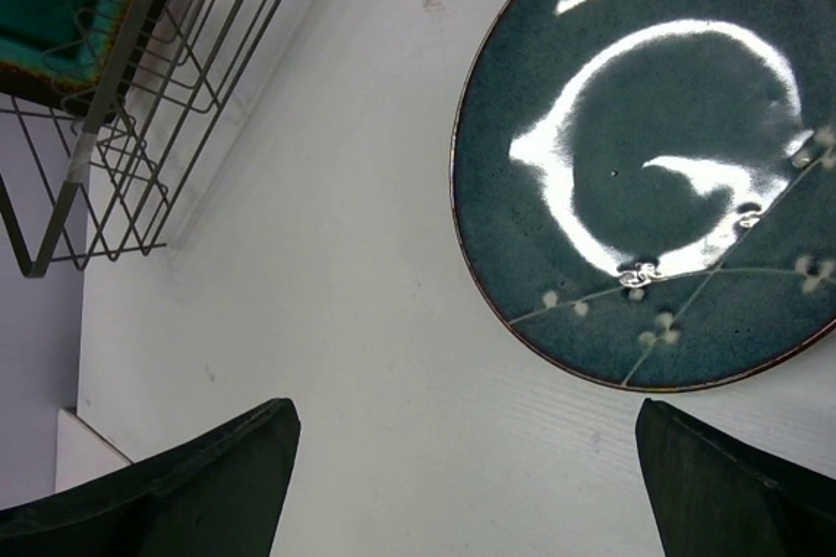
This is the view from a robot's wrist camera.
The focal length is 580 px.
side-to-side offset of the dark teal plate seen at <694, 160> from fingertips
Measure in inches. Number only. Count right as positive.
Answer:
4.0
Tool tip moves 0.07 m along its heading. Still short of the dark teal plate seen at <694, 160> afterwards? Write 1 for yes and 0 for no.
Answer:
1
